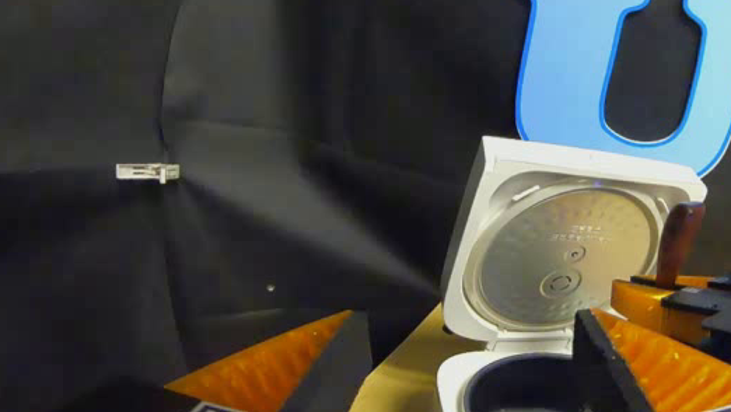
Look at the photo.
| far object the surface at <695, 84> vs the surface at <419, 299> | surface at <419, 299> |
| the surface at <135, 87> observed depth (centimeters) | 55 |
| the surface at <632, 98> camera range (centimeters) | 44 |
| the surface at <119, 100> depth (centimeters) | 54 |
| Euclidean the surface at <240, 111>–the surface at <632, 98> (centimeters) | 55 |
| the surface at <240, 111> depth (centimeters) | 66 |
